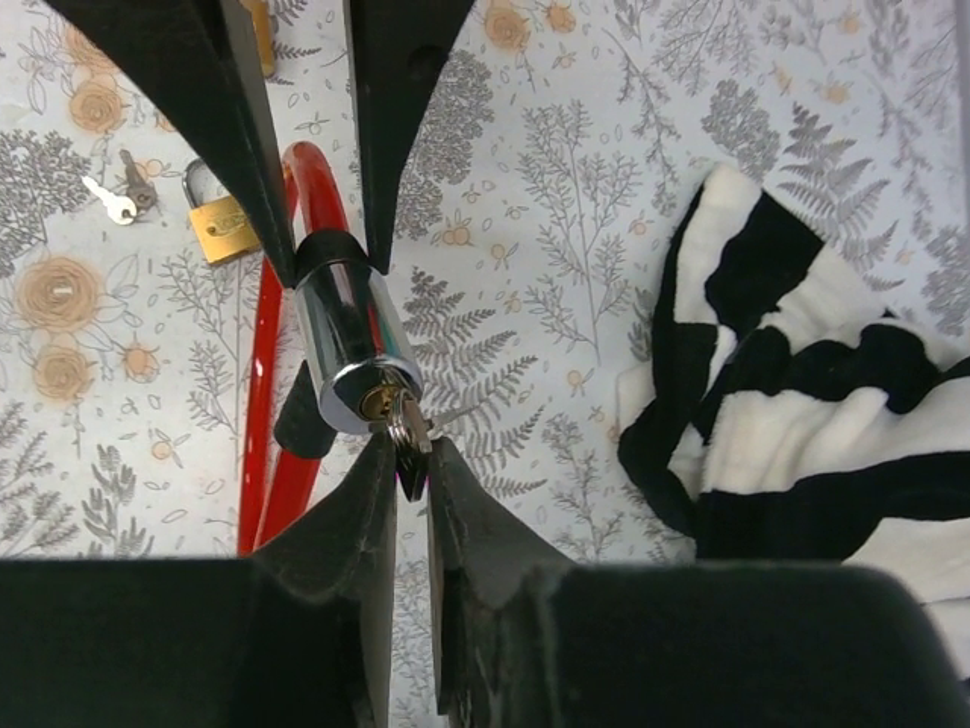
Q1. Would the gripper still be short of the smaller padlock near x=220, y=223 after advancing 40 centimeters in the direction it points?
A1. no

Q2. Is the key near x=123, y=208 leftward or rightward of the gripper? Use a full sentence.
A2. For alignment with the key near x=123, y=208, the direction of travel is left.

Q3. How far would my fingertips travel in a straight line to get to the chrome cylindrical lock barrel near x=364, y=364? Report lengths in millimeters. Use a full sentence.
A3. The chrome cylindrical lock barrel near x=364, y=364 is located 23 millimeters from the end effector's fingertips.

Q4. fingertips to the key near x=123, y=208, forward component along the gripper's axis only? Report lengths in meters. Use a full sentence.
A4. Counting only the direction the gripper points, the key near x=123, y=208 is ahead of the jaw tips by 0.211 meters.

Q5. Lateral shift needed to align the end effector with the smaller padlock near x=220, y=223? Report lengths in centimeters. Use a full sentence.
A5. With respect to the gripper tips, the lateral displacement of the smaller padlock near x=220, y=223 is 10.5 centimeters left.

